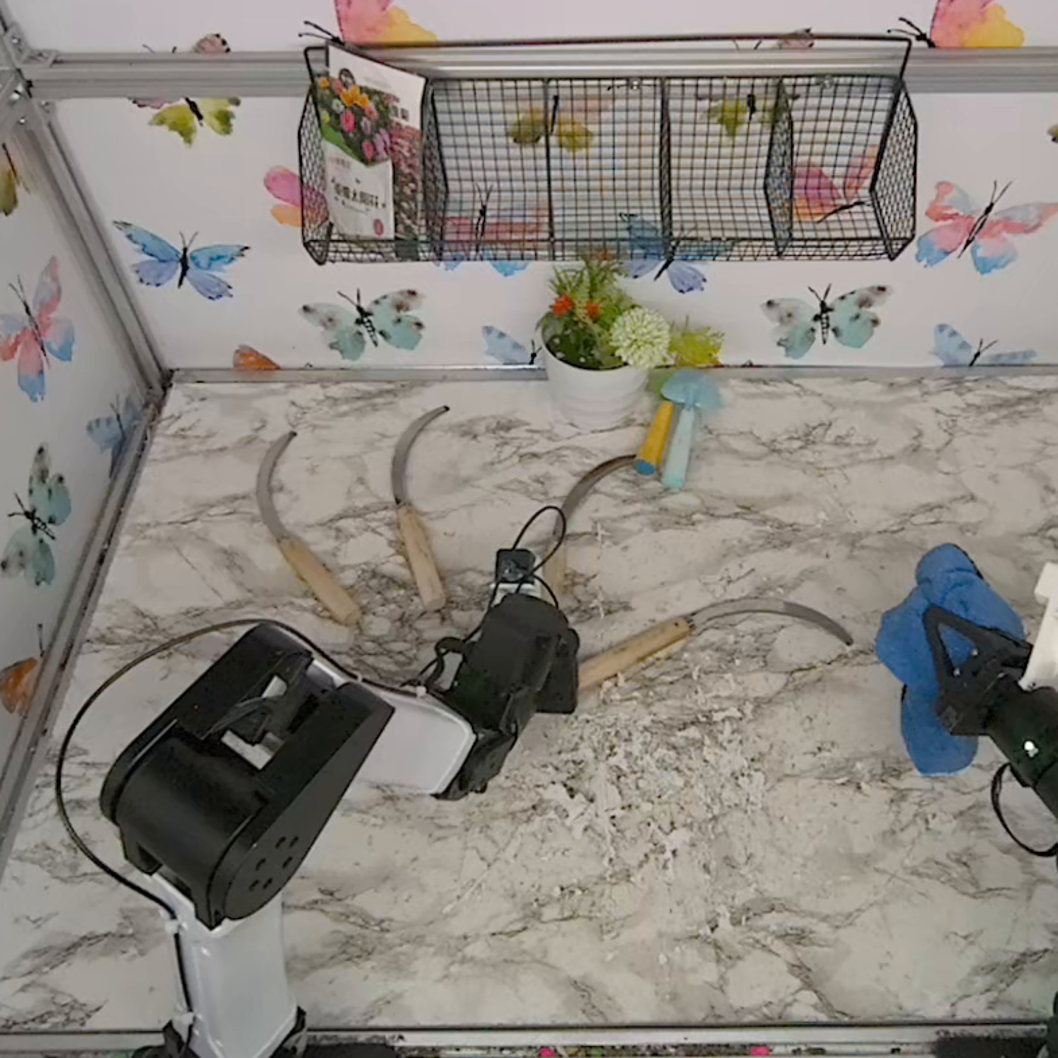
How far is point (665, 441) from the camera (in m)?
1.14
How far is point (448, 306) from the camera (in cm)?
116.2
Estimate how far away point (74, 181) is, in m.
1.04
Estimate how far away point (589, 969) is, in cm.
81.6
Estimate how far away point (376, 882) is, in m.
0.86
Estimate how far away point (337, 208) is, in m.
0.96
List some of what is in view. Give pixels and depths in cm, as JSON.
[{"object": "seed packet in basket", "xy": [365, 111], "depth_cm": 89.5}, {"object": "white pot with plant", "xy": [605, 349], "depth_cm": 107.1}]
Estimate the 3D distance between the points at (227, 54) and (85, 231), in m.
0.27
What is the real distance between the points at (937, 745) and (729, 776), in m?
0.20
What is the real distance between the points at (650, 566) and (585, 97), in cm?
46.7
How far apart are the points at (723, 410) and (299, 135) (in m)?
0.56
